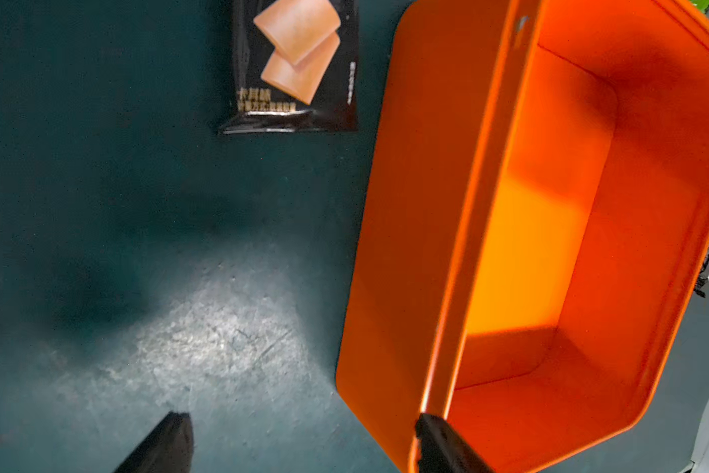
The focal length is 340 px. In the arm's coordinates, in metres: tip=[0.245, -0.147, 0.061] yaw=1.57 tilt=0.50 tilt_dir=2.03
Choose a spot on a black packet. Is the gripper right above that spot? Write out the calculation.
Black packet: pixel (294, 39)
Where the gripper would land: (251, 348)
Error right in the image ≈ 0.015 m
Error up in the image ≈ 0.105 m
Image right, in the arm's axes = (cos(yaw), sin(yaw)) = (cos(1.57), sin(1.57)) = (0.001, 1.000)
Image up, in the arm's axes = (-sin(yaw), cos(yaw)) = (-1.000, 0.001)
Move = error right × image right + error up × image up = 0.015 × (0.001, 1.000) + 0.105 × (-1.000, 0.001) = (-0.105, 0.015) m
New position = tip + move = (0.245, -0.147) + (-0.105, 0.015) = (0.140, -0.132) m
Distance to move = √((-0.105)² + 0.015²) = 0.106 m
Lined up (within 0.02 m)? 0.106 ≥ 0.02, so no
